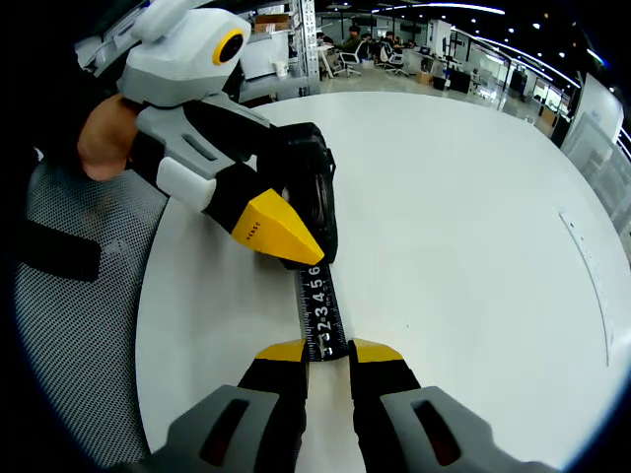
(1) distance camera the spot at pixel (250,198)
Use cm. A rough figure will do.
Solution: 9 cm
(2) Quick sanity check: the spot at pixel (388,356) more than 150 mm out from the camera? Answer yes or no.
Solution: No
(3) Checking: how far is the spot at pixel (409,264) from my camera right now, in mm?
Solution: 154 mm
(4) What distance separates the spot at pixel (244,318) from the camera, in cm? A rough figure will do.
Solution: 14 cm
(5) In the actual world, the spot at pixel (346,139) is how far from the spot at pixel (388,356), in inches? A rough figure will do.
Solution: 10 in
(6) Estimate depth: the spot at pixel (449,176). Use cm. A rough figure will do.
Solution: 21 cm
